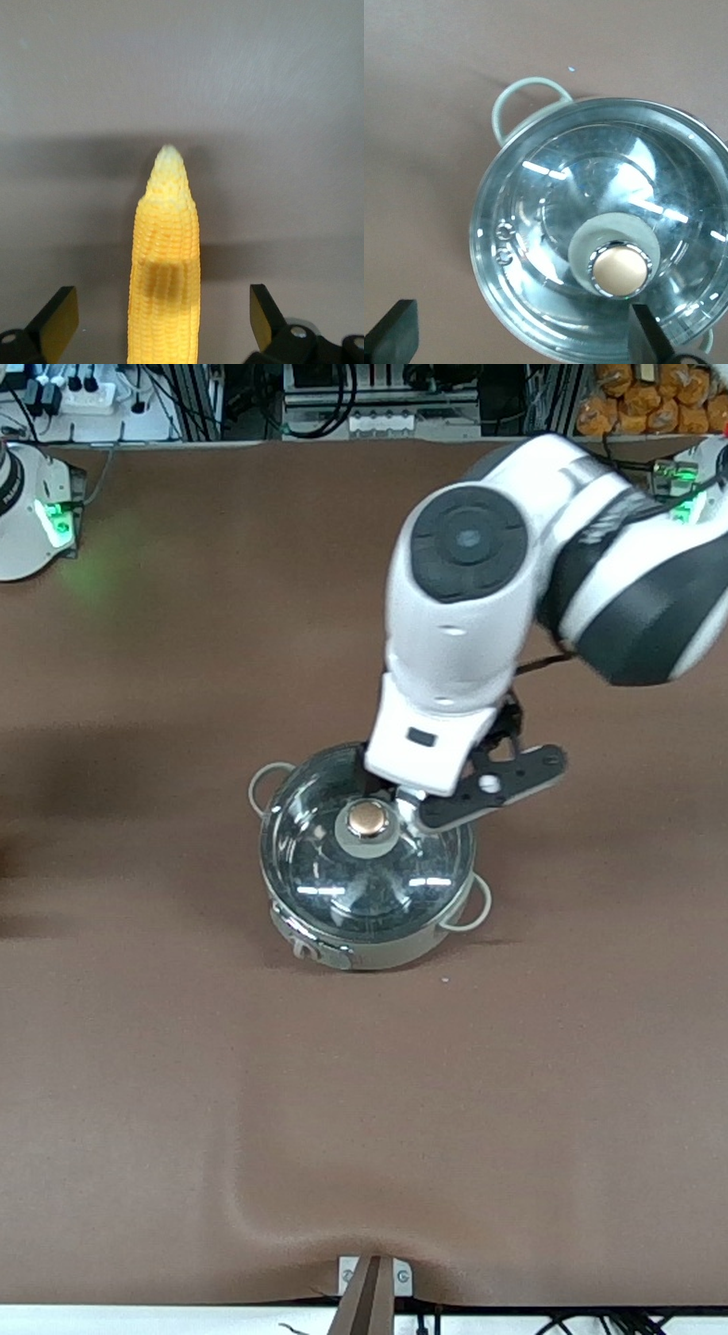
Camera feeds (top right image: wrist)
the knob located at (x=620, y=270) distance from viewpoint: 10 in
